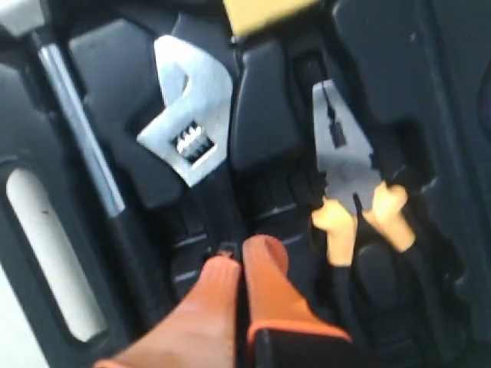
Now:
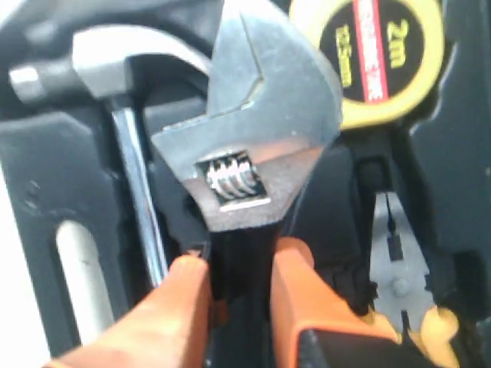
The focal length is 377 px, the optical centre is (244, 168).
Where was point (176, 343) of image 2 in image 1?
on the gripper
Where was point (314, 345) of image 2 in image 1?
on the gripper
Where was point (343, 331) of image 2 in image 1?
on the gripper
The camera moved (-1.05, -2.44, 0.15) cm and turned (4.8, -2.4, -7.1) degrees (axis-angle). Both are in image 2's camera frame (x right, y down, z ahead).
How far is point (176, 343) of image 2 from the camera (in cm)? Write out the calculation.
Same point in image 1: it moves with the camera, so can't triangulate
Depth by eye ~ 6.5 cm
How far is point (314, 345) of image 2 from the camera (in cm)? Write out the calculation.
Same point in image 1: it moves with the camera, so can't triangulate
Depth by eye ~ 6.5 cm
